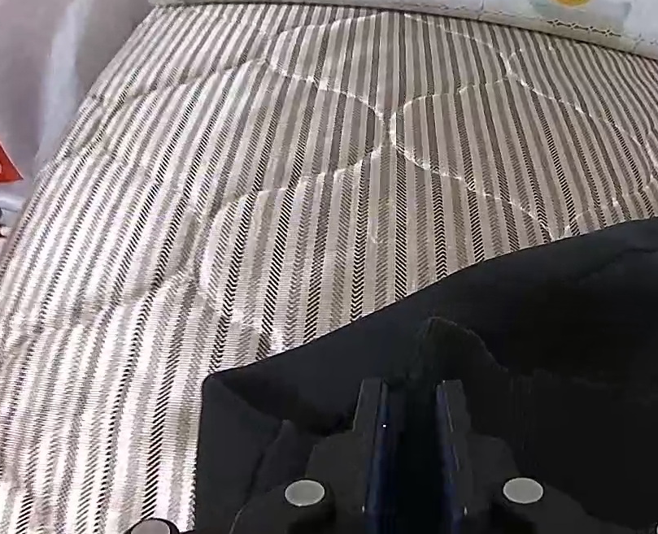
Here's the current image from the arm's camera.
camera to pixel [598, 117] distance pls
[centimetres] Tell me briefly.
The depth is 24.6 cm.
Camera distance of the striped mattress at [296, 159]? [centimetres] Tell me briefly.
22.0 cm from the camera.
What is the distance between the camera and pixel [282, 465]? [centimetres] Tell me briefly.
It's roughly 11.7 cm from the lens.
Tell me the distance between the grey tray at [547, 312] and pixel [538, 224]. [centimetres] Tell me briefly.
I don't see a grey tray.
